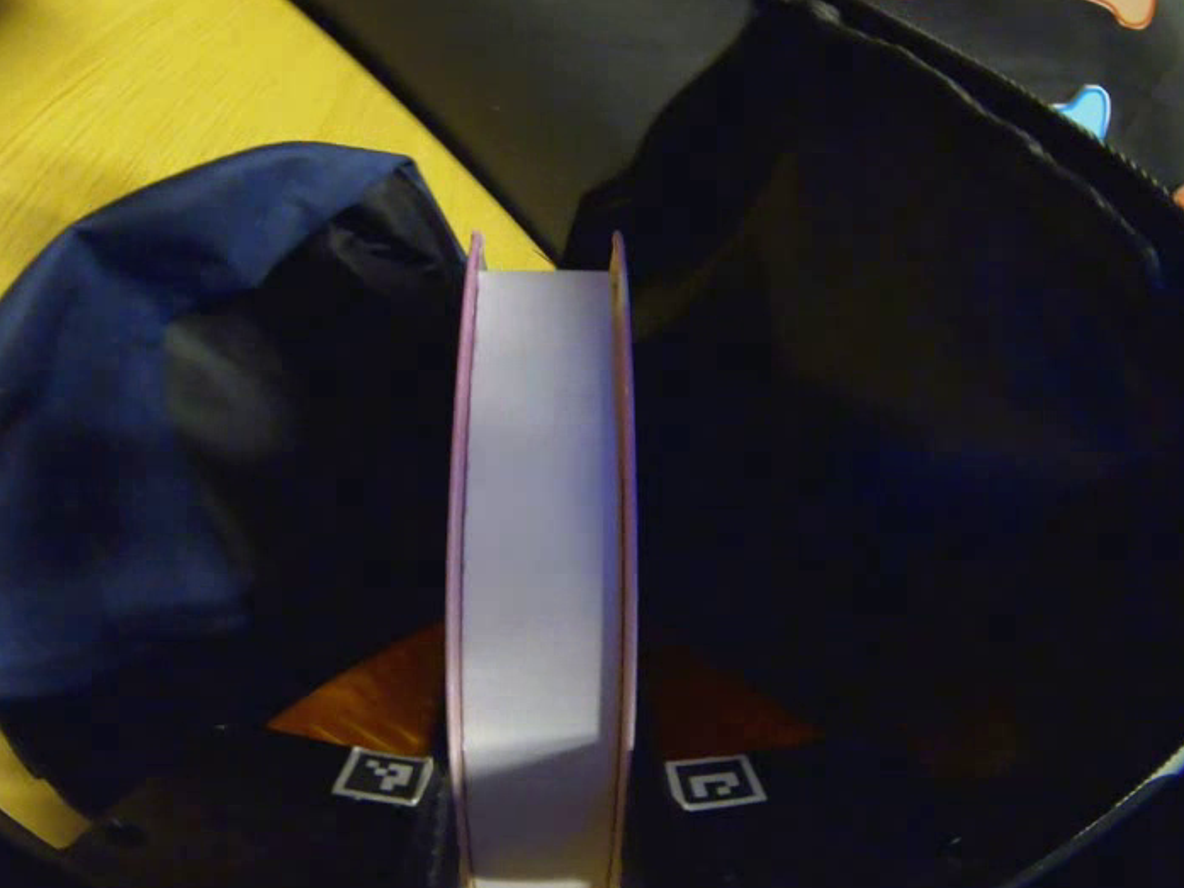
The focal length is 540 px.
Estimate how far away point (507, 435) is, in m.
0.11
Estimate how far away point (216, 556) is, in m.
0.12
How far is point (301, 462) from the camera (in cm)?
15.3
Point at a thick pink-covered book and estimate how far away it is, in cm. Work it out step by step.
Pixel: (539, 520)
Endpoints: (447, 577), (636, 577)
Apparent span = 636 - 447 = 189 px
Physical span: about 3.7 cm
Depth = focal length * physical span / apparent span = 540 * 3.7 / 189 = 10.6 cm
